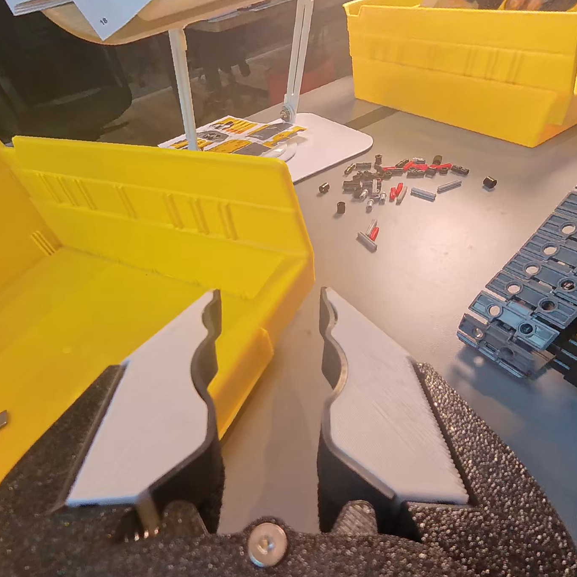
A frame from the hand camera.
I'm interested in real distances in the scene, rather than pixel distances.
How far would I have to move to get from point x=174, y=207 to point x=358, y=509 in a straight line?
224 millimeters
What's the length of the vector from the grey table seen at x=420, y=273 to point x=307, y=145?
248 millimeters
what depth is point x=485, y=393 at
185 millimeters
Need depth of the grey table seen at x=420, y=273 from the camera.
258 millimeters
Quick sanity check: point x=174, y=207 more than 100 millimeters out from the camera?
yes
